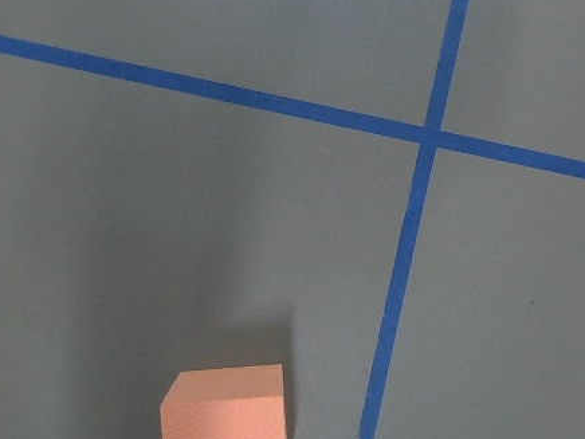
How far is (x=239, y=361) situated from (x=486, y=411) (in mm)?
150

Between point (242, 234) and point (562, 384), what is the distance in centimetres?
21.2

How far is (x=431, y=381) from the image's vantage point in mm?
367

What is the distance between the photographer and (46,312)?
367 mm

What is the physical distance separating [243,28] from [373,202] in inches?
5.01

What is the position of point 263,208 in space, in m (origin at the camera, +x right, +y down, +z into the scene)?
(-0.017, -0.006, 0.366)

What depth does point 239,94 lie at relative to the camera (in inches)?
14.35

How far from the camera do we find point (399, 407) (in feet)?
1.207

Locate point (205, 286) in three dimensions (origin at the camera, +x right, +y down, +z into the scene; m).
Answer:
(-0.051, 0.040, 0.367)

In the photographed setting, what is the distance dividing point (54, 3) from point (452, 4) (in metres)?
0.233

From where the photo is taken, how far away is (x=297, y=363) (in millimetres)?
367

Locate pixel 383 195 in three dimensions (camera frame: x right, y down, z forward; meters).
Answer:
(0.054, -0.014, 0.365)

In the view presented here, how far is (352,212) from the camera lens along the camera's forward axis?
36.5 centimetres

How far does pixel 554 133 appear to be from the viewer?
36.4cm

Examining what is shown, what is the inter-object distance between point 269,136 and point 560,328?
208 mm

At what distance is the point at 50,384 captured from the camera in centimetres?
36.8

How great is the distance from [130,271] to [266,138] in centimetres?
11.2

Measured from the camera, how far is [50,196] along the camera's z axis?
36.6 centimetres
